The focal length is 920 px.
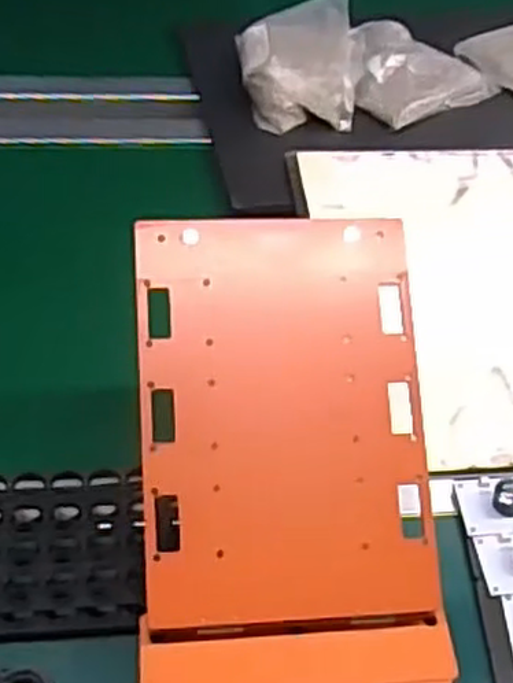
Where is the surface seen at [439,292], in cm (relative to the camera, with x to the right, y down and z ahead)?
(14.7, -3.8, 74.1)

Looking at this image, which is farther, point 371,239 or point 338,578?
point 371,239

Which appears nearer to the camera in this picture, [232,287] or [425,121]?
[232,287]

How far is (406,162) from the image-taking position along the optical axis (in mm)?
857

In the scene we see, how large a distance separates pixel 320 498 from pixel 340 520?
1.7 cm

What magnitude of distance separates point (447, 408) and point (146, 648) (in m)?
0.280

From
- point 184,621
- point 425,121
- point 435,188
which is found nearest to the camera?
point 184,621

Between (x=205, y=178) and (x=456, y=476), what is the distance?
1.314ft

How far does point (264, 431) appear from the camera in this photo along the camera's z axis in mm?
517

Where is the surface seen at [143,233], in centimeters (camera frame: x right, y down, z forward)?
(-6.5, -6.1, 54.3)

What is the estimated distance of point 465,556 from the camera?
571 millimetres

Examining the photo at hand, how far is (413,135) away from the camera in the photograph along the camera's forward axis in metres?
0.912

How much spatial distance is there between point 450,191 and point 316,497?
41.4 cm

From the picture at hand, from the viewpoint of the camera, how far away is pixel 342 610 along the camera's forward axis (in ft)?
1.617

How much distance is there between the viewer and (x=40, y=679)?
1.587 ft

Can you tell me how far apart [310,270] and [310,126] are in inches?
15.66

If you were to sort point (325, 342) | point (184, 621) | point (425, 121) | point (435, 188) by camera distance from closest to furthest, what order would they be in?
point (184, 621), point (325, 342), point (435, 188), point (425, 121)

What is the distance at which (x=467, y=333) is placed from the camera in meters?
0.716

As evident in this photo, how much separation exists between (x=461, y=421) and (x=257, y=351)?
18.9 cm

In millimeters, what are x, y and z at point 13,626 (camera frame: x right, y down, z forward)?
(-139, 163, 521)

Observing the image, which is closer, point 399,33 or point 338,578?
point 338,578

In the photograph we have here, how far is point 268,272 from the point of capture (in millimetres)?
546

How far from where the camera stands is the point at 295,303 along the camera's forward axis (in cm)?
54.0
